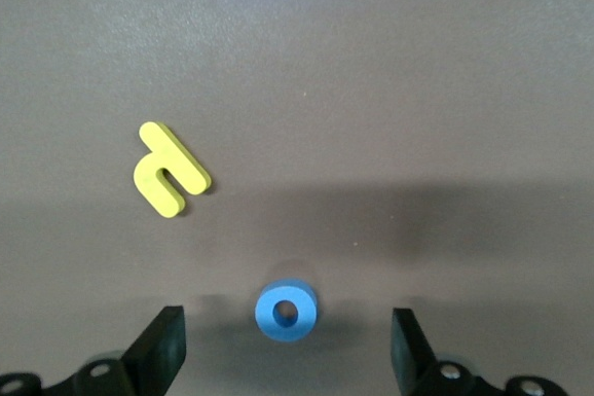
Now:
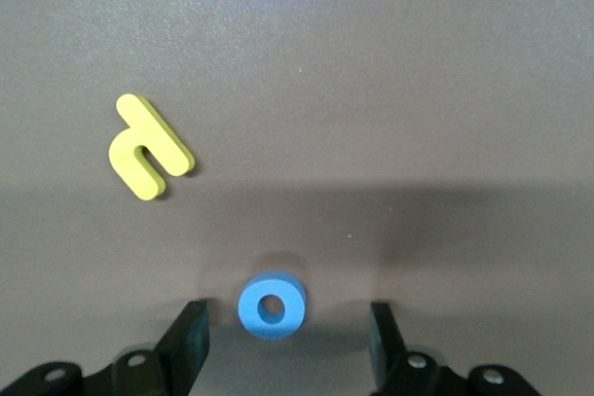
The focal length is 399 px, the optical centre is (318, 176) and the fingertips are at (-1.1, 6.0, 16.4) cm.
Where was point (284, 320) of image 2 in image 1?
[297, 323]
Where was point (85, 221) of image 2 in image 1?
[113, 238]
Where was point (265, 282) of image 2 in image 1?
[279, 289]
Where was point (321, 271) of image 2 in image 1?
[330, 275]
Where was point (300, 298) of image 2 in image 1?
[312, 303]
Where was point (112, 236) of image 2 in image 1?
[137, 250]
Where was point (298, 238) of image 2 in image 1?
[308, 246]
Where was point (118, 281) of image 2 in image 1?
[144, 291]
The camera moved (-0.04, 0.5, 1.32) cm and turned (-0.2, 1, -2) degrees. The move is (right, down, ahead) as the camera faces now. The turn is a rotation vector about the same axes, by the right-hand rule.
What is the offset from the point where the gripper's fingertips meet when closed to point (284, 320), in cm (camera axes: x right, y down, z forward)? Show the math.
Match in image 1: (297, 323)
Lens distortion: small
Without the rotation = (297, 323) rotated by (0.2, -1, 2) degrees = (285, 321)
Disparity in x = 285 - 284 = 1 px, too small to triangulate
Estimated depth ~ 14.8 cm
Right of the camera = (x - centre x) * depth / focal length = (284 - 318) * 14.8 / 399 = -1.3 cm
Down from the camera = (y - centre y) * depth / focal length = (320 - 176) * 14.8 / 399 = 5.3 cm
Offset = (right, down, depth) - fingertips = (-1.3, 5.3, 14.8) - (-1.1, 6.0, 16.4) = (-0.2, -0.7, -1.6) cm
Between the fingers? yes
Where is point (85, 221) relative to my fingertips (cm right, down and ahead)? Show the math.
Match in image 1: (113, 238)
Lens distortion: small
Without the rotation = (113, 238) rotated by (0.2, -1, 2) degrees = (102, 230)
Disparity in x = 102 - 85 = 17 px
Pixels from centre = 102 - 318 = -216 px
Depth = (focal length * move right - pixels from centre * move ahead) / disparity = (399 * (-0.04) - (-216) * 1.32) / 17 = (-15.96 - (-285.12)) / 17 = 269.16 / 17 = 15.8 cm
Right of the camera = (x - centre x) * depth / focal length = (85 - 318) * 15.8 / 399 = -9.2 cm
Down from the camera = (y - centre y) * depth / focal length = (221 - 176) * 15.8 / 399 = 1.8 cm
Offset = (right, down, depth) - fingertips = (-9.2, 1.8, 15.8) - (-1.1, 6.0, 16.4) = (-8.1, -4.2, -0.6) cm
Between the fingers? no
